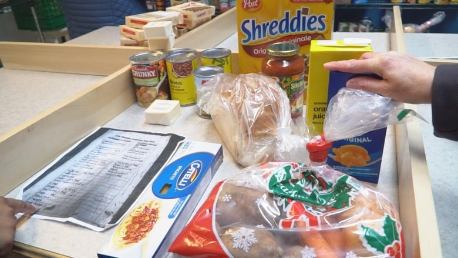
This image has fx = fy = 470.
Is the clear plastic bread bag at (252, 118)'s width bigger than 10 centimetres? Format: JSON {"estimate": true}
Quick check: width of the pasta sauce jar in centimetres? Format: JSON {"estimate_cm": 7.4}
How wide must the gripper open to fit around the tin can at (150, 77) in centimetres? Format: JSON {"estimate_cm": 7.4}
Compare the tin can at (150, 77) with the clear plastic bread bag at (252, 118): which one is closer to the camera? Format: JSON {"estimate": "clear plastic bread bag"}
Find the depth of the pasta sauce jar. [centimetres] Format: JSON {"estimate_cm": 86.0}
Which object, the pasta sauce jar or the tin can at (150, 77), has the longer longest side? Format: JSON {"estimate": "pasta sauce jar"}
